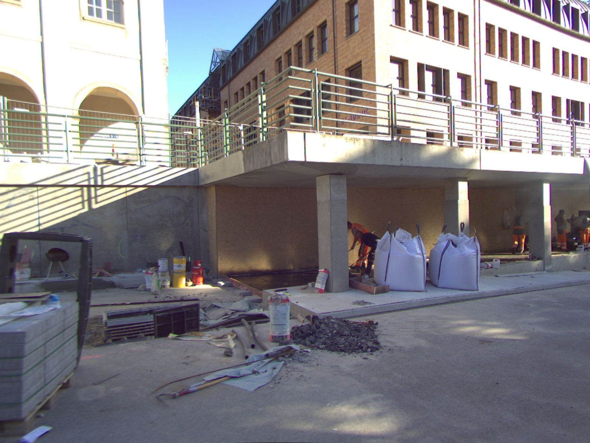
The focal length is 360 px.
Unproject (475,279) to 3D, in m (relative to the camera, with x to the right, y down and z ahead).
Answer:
(4.31, 1.33, 8.87)

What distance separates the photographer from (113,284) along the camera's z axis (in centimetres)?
872

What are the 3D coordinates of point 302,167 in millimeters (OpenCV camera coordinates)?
(147, -1026, 7198)

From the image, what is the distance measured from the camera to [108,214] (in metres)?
9.40

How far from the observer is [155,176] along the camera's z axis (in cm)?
994

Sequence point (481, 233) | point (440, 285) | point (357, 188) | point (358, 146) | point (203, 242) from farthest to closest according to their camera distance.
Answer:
point (481, 233), point (357, 188), point (203, 242), point (440, 285), point (358, 146)

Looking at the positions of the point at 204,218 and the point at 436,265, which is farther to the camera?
the point at 204,218

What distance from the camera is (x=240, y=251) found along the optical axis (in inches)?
423

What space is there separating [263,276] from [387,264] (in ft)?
14.6

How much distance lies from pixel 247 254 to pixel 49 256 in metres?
5.06

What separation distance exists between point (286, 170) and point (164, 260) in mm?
3771

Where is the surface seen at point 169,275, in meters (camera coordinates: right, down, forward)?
(-3.36, 1.39, 9.61)

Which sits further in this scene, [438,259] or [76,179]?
[76,179]

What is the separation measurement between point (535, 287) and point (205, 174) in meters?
8.62

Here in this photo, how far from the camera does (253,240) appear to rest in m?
10.9

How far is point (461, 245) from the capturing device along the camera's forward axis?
812 centimetres

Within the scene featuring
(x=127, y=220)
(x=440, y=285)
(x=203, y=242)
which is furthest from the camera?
(x=203, y=242)

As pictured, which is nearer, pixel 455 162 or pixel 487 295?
pixel 487 295

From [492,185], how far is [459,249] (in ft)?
36.0

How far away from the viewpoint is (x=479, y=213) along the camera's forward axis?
55.2 ft

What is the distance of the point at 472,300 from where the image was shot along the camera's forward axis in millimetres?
7038

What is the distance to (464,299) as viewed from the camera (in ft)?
23.3

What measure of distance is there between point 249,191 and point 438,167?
17.2 ft
